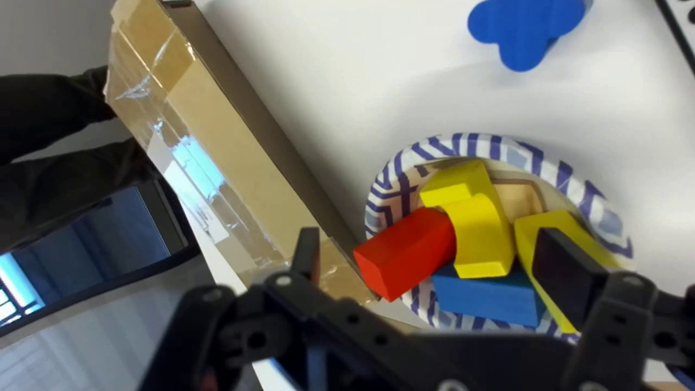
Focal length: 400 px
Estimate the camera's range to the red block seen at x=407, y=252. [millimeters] 231mm.
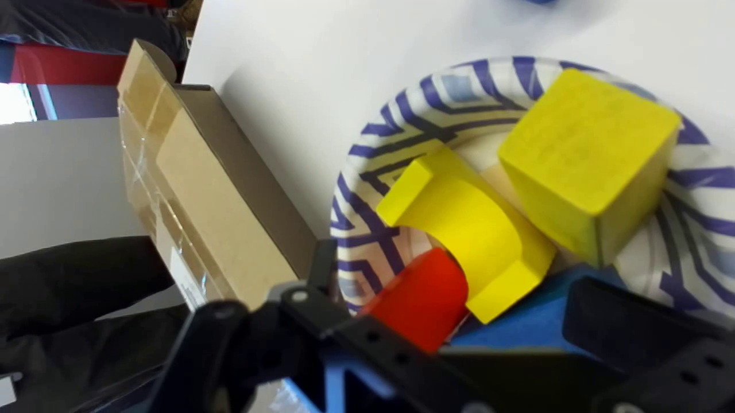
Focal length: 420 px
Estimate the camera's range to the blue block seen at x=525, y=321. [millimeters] 156mm.
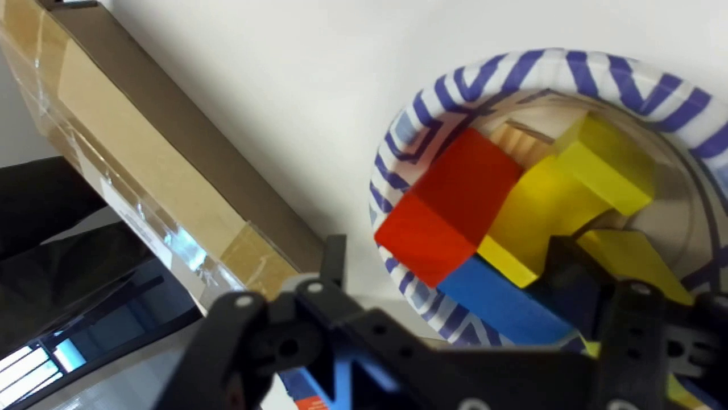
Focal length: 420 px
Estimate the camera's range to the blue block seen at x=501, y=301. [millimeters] 170mm.
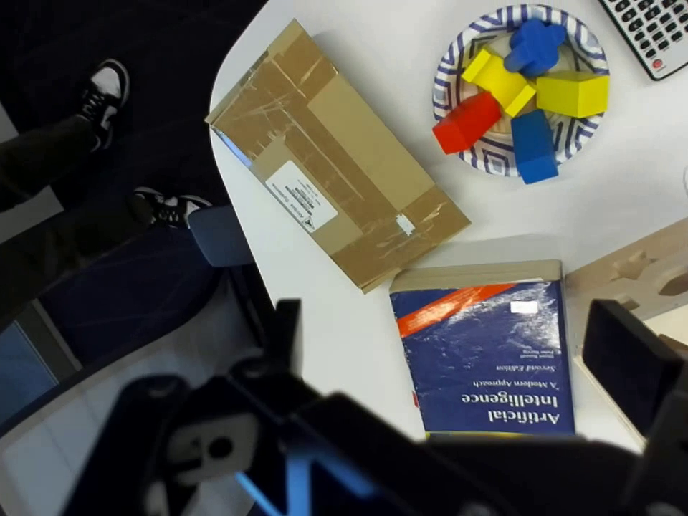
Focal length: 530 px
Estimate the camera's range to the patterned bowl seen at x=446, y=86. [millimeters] 488mm.
